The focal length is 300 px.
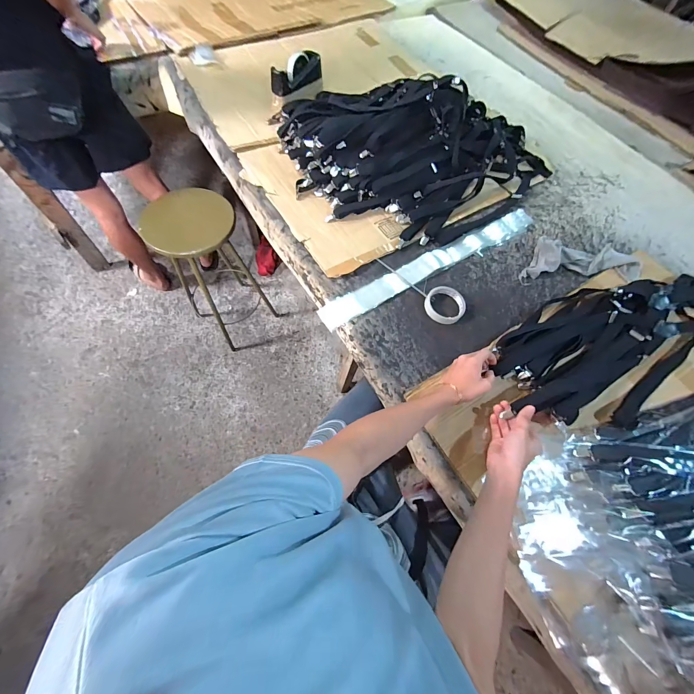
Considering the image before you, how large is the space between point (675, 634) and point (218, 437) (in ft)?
4.450

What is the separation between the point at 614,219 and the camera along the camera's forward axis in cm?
87.9

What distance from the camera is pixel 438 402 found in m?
0.520

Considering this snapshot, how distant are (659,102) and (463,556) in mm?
1795

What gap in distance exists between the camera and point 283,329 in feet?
5.117

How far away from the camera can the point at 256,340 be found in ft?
4.972

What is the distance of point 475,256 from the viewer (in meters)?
0.779

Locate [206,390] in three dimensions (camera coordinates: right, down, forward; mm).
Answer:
(-654, 202, 1405)

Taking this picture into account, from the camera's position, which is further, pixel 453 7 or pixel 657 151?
pixel 453 7

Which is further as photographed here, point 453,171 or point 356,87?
point 356,87

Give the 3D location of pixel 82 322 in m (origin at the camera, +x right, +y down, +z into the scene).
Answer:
(-1.328, -0.124, 1.518)

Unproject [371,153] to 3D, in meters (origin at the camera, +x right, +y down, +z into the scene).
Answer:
(0.067, -0.521, 0.815)

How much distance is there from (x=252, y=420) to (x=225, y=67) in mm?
1367

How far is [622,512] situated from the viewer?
0.489 m

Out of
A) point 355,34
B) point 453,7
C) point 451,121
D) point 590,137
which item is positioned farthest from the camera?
point 453,7

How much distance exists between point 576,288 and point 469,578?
2.260 feet

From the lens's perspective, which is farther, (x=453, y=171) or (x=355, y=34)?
(x=355, y=34)

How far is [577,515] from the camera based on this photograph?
1.680ft

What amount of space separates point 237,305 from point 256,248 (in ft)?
1.274

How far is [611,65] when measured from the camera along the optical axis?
1.247 metres

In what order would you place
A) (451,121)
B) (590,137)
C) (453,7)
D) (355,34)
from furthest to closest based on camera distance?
(453,7)
(355,34)
(590,137)
(451,121)

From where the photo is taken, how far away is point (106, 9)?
1207 mm

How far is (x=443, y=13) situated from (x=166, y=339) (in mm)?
2075
